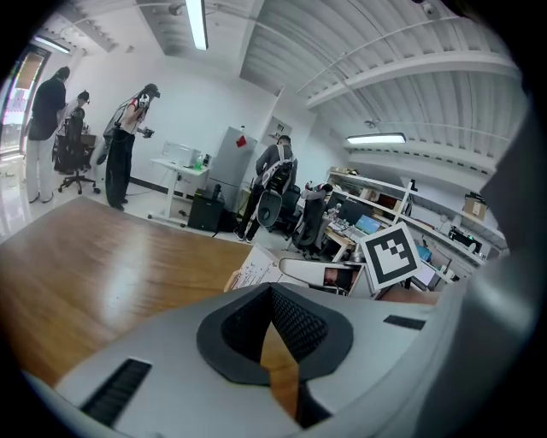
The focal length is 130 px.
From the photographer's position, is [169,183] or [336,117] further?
[336,117]

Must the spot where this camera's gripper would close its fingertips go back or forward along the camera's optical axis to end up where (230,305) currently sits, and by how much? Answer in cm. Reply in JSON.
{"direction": "back", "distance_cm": 3.6}

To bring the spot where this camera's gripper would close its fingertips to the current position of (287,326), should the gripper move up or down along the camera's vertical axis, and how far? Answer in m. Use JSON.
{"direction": "down", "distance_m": 0.026}

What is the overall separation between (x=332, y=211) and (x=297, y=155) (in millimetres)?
1420

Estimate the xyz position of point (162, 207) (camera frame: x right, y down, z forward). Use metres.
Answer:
(-1.723, -0.139, 1.687)

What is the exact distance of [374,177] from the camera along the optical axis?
10.084ft

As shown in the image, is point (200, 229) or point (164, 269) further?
point (200, 229)

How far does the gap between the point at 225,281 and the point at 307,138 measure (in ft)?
10.557

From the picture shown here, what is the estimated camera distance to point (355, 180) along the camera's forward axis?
8.754 ft

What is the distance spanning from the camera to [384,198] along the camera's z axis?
2413 millimetres

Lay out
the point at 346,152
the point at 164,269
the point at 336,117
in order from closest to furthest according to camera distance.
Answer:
1. the point at 164,269
2. the point at 336,117
3. the point at 346,152

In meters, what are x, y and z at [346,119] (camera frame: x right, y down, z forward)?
(1.647, -2.138, 2.213)

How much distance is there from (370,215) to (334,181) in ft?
5.859

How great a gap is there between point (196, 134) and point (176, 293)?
2.673 meters

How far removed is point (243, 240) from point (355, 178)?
8.754ft

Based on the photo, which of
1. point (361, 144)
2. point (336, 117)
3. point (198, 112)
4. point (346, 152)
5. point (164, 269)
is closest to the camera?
point (164, 269)

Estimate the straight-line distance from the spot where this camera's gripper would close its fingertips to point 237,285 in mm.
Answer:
210

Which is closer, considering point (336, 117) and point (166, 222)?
point (166, 222)

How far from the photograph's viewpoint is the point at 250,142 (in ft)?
6.101

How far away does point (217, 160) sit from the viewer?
1757mm

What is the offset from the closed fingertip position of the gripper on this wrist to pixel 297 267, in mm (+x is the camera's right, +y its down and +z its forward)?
(31, 25, 79)

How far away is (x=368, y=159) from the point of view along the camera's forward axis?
2.886 m

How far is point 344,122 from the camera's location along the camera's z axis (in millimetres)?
2363

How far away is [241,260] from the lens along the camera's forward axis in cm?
42.6

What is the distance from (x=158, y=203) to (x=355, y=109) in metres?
3.901

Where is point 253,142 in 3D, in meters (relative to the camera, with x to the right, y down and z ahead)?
(-0.292, -1.175, 1.880)

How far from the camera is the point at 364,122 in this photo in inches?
60.83
